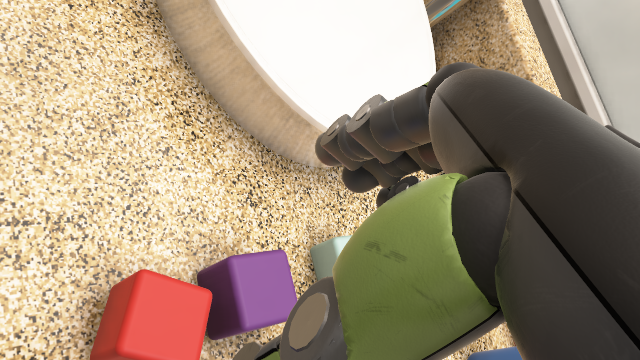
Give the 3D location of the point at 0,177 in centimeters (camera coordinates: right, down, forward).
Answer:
(-23.2, -0.2, 37.1)

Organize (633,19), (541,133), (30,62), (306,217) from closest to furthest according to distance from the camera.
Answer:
(541,133)
(30,62)
(306,217)
(633,19)

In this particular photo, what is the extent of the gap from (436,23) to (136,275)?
25.35 inches

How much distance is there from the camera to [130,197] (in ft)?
1.411

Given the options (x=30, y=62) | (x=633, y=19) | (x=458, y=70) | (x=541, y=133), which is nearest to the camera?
(x=541, y=133)

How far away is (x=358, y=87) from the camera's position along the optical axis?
0.545 m

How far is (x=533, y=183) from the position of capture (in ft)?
0.265

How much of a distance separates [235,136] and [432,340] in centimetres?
45.5

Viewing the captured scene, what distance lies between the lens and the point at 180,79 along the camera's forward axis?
0.509 meters

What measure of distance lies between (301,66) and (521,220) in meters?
0.437

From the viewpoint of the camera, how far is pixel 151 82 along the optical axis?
1.592 feet

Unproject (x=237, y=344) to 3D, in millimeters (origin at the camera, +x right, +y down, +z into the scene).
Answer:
(-72, 143, 444)

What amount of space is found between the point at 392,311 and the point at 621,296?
40 mm

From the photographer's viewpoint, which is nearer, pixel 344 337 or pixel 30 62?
pixel 344 337

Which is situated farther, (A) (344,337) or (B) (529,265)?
(A) (344,337)

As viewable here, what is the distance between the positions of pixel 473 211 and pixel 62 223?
0.374m

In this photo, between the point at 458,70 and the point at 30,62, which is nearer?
the point at 458,70

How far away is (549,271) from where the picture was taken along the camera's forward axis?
7.0cm

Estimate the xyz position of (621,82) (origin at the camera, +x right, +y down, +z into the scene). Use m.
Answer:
(0.658, -0.213, 1.116)

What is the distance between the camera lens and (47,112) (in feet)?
1.348

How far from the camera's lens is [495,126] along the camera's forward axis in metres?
0.099

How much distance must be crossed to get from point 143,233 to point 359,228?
360mm

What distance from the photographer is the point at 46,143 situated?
40.1 centimetres
